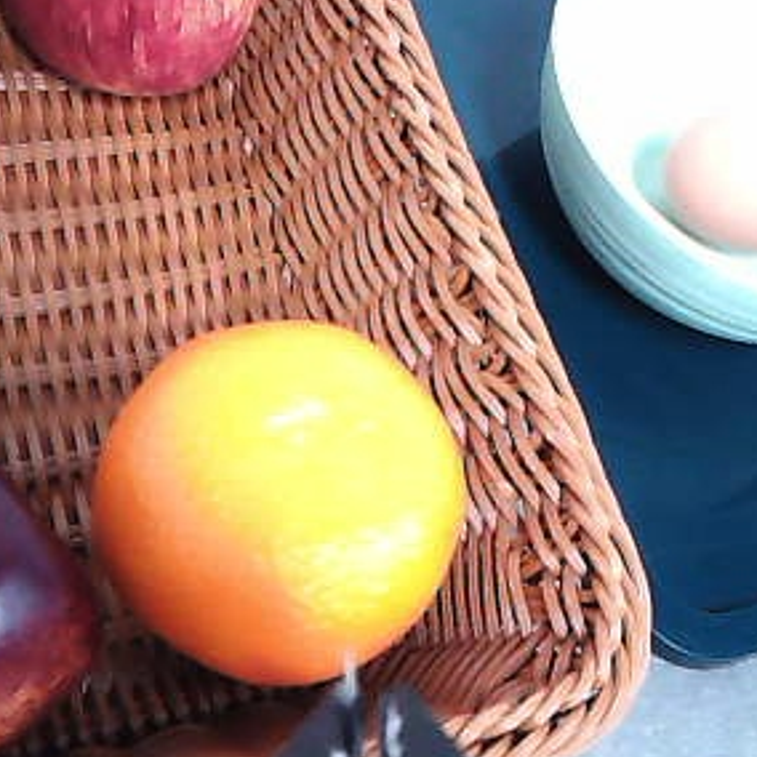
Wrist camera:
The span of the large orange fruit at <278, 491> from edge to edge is 0.073 meters.
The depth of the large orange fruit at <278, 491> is 0.233 meters.
